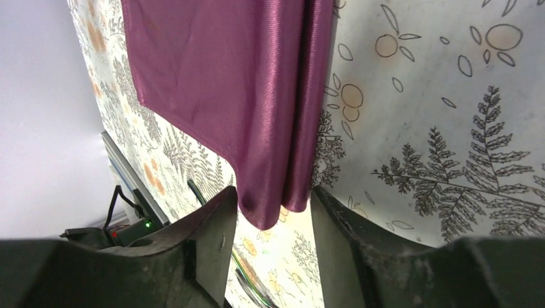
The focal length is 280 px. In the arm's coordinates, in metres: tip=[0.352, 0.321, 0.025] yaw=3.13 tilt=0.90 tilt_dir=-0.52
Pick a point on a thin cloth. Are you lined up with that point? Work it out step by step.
Thin cloth: pixel (227, 57)
Going straight down, the gripper lands at: (273, 191)
Offset right in the image ≈ -0.049 m
Offset up in the image ≈ 0.062 m
Image right, in the arm's axes = (cos(yaw), sin(yaw)) = (cos(3.13), sin(3.13)) = (-1.000, 0.012)
Image up, in the arm's axes = (-sin(yaw), cos(yaw)) = (-0.012, -1.000)
Move = offset right * image right + offset up * image up = -0.049 * (-1.000, 0.012) + 0.062 * (-0.012, -1.000) = (0.048, -0.063) m
Target = tip + move = (0.352, 0.321) + (0.048, -0.063) = (0.400, 0.258) m
Length of the move = sqrt(0.048^2 + (-0.063)^2) = 0.079 m
Lined up (within 0.02 m)? 0.079 >= 0.02, so no
